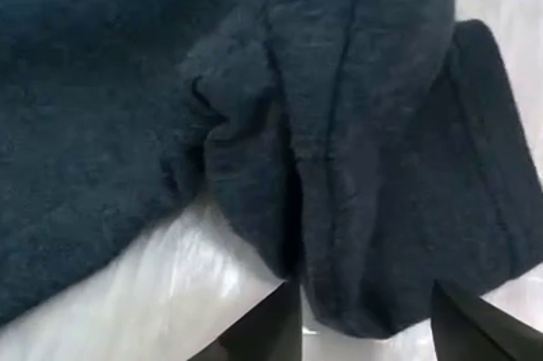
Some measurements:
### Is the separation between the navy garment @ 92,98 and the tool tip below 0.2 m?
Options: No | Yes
Yes

